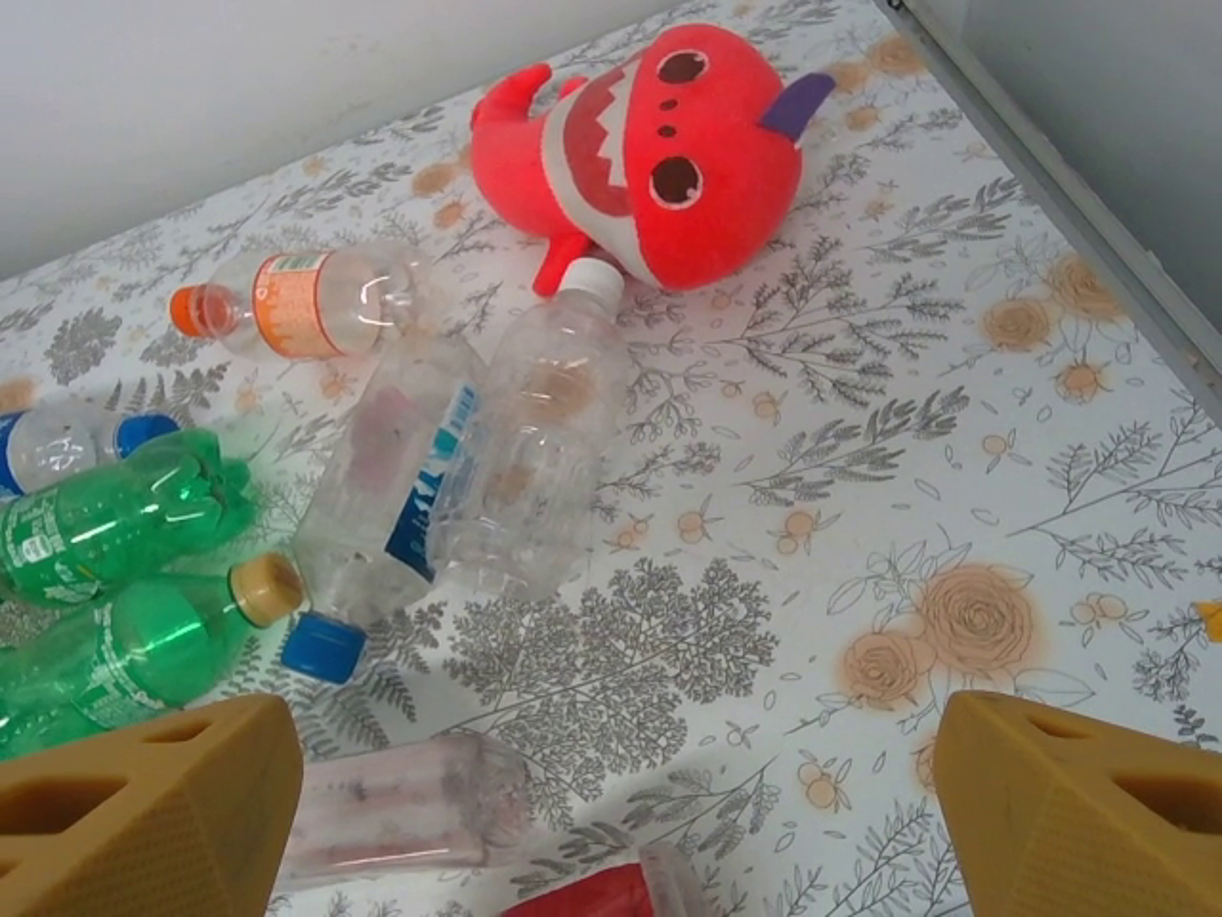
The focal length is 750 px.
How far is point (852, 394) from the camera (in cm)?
34.8
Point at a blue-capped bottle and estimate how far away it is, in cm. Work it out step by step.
Pixel: (363, 533)
Opposite edges: (332, 681), (419, 335)
Size in the image = √((419 − 332)² + (681 − 335)²) = 357 px
Actual size ≈ 16.5 cm
Depth = focal length × actual size / size in the image = 750 × 16.5 / 357 = 34.7 cm
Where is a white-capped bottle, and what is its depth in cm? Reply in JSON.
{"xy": [506, 533], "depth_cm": 30.3}
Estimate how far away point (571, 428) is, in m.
0.32
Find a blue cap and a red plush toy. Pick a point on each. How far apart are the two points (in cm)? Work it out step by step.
Blue cap: at (325, 648), depth ≈ 31.0 cm
Red plush toy: at (663, 163), depth ≈ 33.3 cm
Offset in the image plane ≈ 25.3 cm
Depth offset = 33.3 − 31.0 = 2.3 cm
Total distance = √(offset in the image plane² + depth offset²) = √(25.3² + 2.3²) = 25.4 cm
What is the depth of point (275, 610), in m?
0.33
